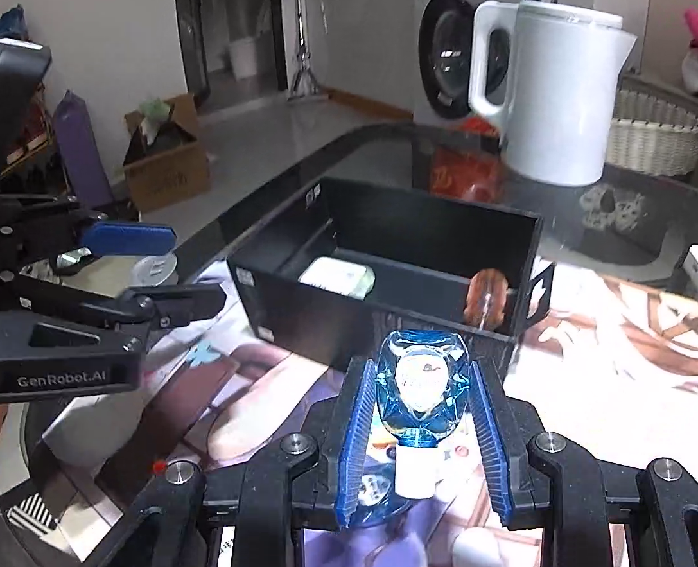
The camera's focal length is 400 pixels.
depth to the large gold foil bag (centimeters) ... no large gold foil bag in this image
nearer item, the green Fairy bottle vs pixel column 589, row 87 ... green Fairy bottle not found
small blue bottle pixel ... column 421, row 386
